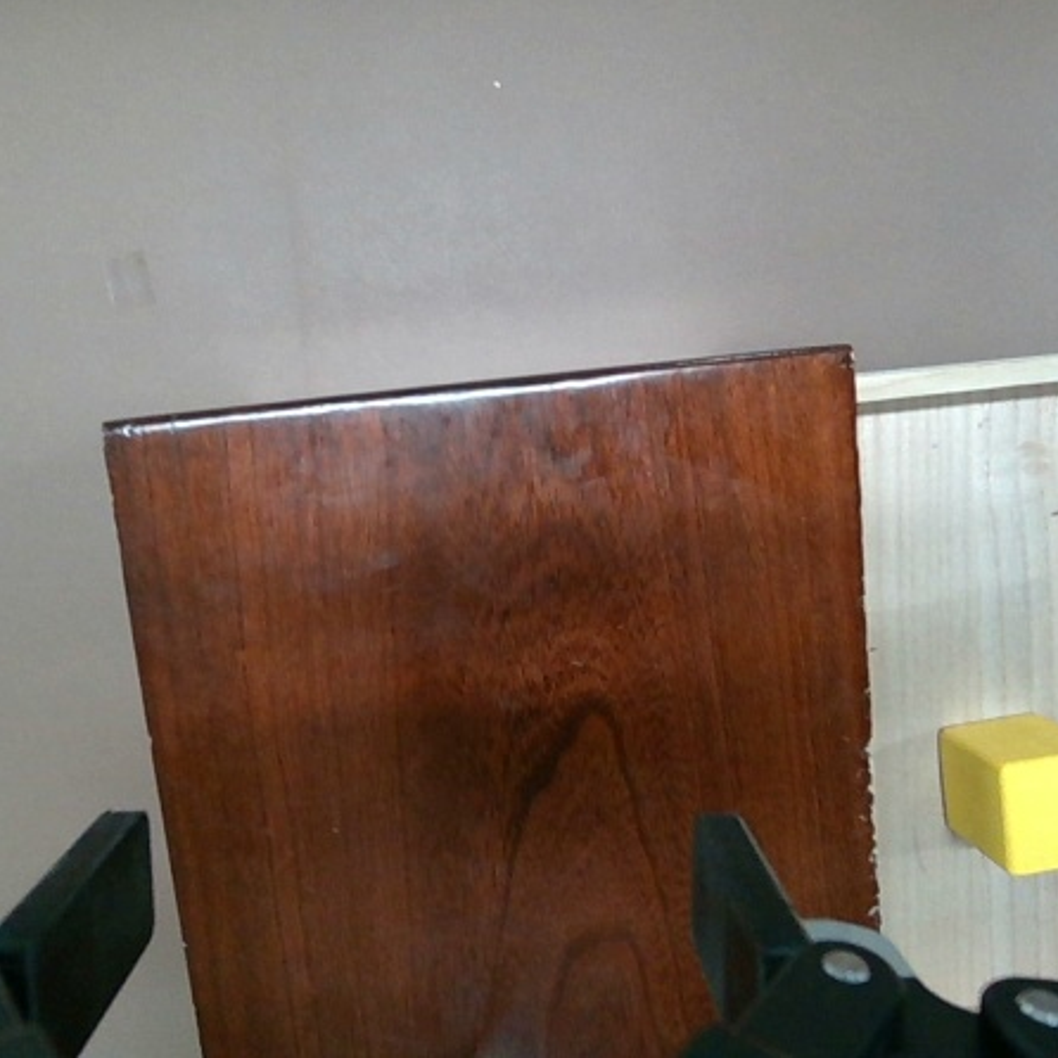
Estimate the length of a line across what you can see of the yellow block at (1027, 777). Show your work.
True size: about 6.7 cm
Endpoints: (1021, 714), (1037, 870)
Size in the image = sqrt((1037 - 1021)^2 + (870 - 714)^2) = 157 px
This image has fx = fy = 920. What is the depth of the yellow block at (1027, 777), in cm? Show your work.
Distance = focal length * true size / size in the image = 920 * 6.7 / 157 = 39.3 cm
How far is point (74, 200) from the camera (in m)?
0.505
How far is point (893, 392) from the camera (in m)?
0.353
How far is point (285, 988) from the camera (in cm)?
33.8
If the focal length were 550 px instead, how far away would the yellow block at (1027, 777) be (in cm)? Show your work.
Distance = focal length * true size / size in the image = 550 * 6.7 / 157 = 23.5 cm
